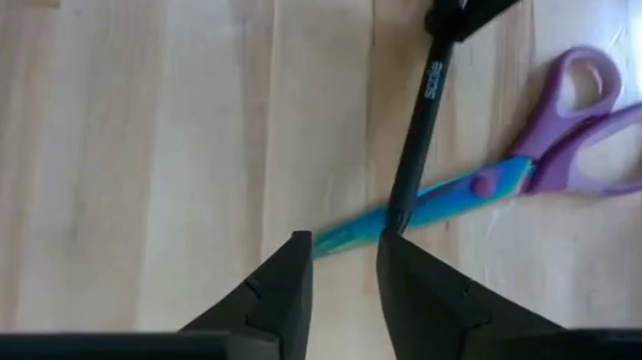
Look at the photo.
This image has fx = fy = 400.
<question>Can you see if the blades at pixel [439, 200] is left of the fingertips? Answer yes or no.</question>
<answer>No</answer>
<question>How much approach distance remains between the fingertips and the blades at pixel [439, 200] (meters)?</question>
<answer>0.064</answer>
